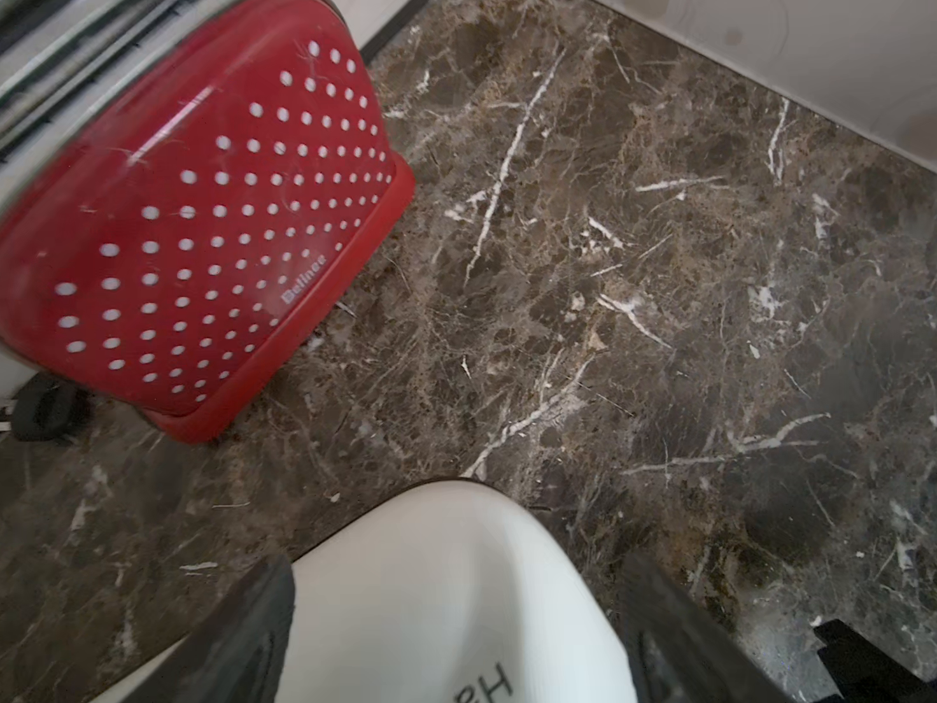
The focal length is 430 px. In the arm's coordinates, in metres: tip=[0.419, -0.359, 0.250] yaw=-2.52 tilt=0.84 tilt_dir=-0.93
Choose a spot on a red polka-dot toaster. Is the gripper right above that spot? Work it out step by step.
Red polka-dot toaster: at (179, 147)
Where the gripper would land: (465, 531)
Error right in the picture ≈ -0.132 m
Error up in the picture ≈ 0.164 m
Picture right, in the arm's axes = (cos(yaw), sin(yaw)) = (cos(-2.52), sin(-2.52)) = (-0.813, -0.582)
Picture up, in the arm's axes = (-sin(yaw), cos(yaw)) = (0.582, -0.813)
Move = error right × picture right + error up × picture up = -0.132 × (-0.813, -0.582) + 0.164 × (0.582, -0.813) = (0.203, -0.057) m
Goal = tip + move = (0.419, -0.359) + (0.203, -0.057) = (0.622, -0.416) m
Length of the move = √(0.203² + (-0.057)²) = 0.211 m
Lined up (within 0.02 m)? 0.211 ≥ 0.02, so no
